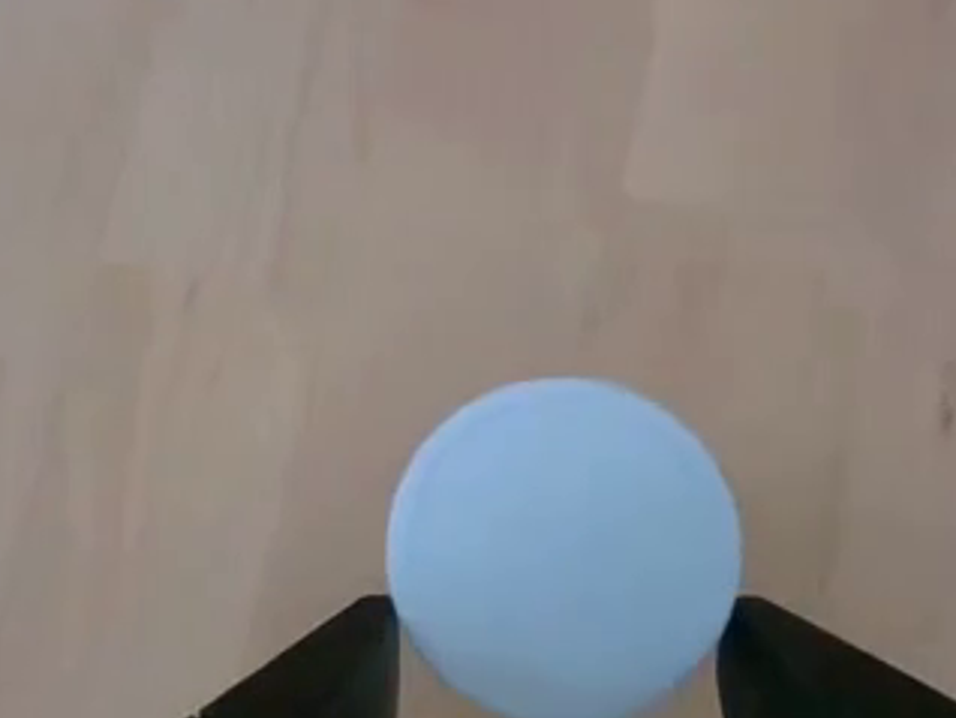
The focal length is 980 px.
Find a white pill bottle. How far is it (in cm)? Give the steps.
Position in the image: (560, 539)
Edges: (439, 425), (688, 674)
Apparent size = sqrt((688 - 439)**2 + (674 - 425)**2) = 352 px
Physical size ~ 3.6 cm
Distance from the camera = focal length * physical size / apparent size = 980 * 3.6 / 352 = 10.0 cm
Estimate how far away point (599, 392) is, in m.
0.102
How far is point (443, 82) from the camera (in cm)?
17.6
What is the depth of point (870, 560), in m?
0.157
